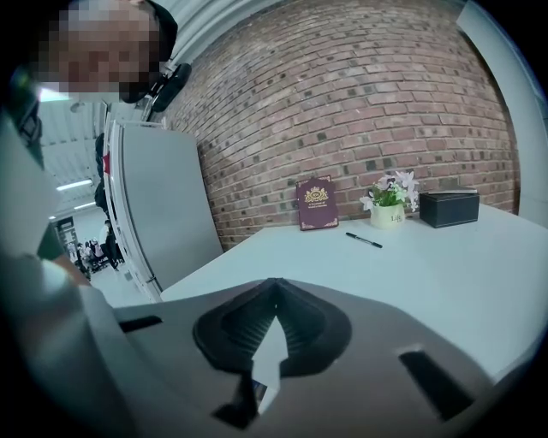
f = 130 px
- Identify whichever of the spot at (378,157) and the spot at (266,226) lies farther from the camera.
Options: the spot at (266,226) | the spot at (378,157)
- the spot at (266,226)
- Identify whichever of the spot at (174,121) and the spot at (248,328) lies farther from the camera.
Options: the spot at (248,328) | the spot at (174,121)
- the spot at (174,121)
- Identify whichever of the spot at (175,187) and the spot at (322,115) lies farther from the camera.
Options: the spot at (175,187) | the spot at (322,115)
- the spot at (175,187)
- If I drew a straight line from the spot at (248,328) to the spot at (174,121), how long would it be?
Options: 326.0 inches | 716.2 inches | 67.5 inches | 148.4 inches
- 67.5 inches
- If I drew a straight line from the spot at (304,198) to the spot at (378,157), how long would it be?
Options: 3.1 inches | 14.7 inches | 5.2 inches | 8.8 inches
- 14.7 inches
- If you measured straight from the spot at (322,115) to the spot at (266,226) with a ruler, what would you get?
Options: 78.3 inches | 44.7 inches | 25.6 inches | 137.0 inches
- 25.6 inches
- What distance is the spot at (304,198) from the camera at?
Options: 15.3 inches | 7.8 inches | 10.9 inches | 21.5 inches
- 21.5 inches
